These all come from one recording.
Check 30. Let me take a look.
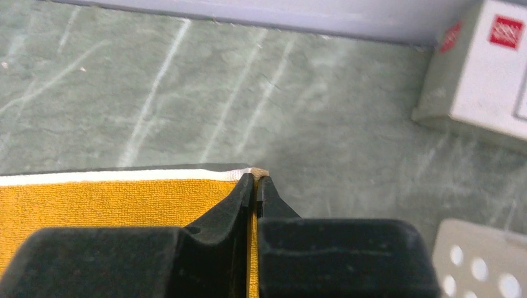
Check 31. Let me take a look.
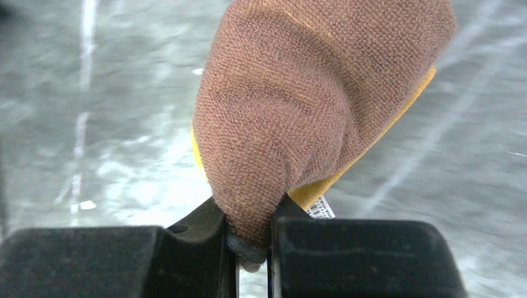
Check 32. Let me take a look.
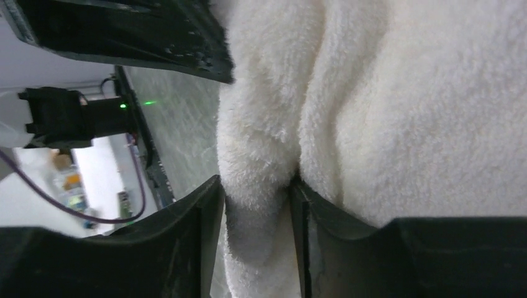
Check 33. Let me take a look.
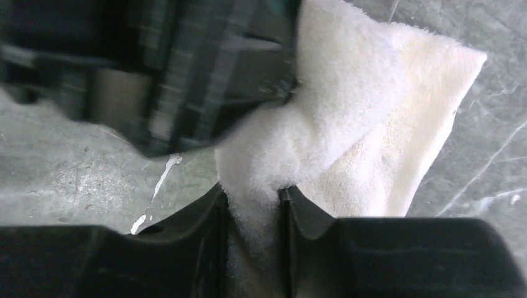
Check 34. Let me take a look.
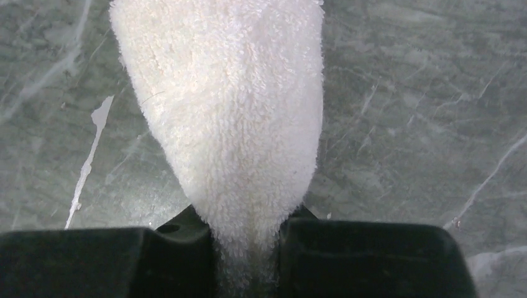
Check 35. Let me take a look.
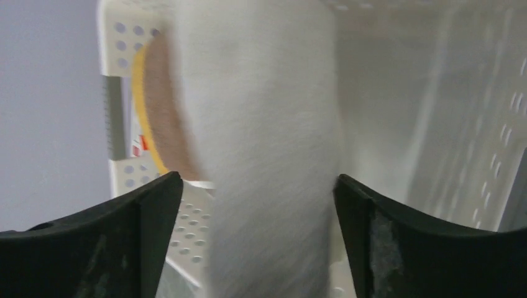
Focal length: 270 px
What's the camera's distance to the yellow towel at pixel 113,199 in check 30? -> ~6.3 in
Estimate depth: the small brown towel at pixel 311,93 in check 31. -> ~3.7 in
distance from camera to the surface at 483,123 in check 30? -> ~4.6 in
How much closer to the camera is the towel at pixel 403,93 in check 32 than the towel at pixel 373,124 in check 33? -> 1.5 in
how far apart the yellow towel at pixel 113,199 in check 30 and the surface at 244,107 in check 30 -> ~3.8 in
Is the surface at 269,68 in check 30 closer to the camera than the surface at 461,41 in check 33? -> yep
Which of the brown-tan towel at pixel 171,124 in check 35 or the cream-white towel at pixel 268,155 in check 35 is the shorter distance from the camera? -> the cream-white towel
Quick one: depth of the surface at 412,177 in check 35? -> ~6.8 in
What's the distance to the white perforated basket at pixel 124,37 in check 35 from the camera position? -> ~9.3 in
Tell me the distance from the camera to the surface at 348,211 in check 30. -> ~6.0 in
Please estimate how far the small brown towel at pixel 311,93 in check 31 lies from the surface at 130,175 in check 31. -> ~5.3 in
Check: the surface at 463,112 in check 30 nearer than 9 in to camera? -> yep
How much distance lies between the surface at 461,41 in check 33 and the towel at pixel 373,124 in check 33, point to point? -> ~4.6 in
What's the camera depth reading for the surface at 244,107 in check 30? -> ~6.1 in
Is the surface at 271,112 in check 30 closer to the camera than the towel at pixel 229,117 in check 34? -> nope
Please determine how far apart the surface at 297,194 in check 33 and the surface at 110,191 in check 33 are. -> ~4.3 in
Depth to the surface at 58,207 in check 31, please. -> ~7.2 in
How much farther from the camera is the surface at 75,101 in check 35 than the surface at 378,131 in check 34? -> 4.7 in
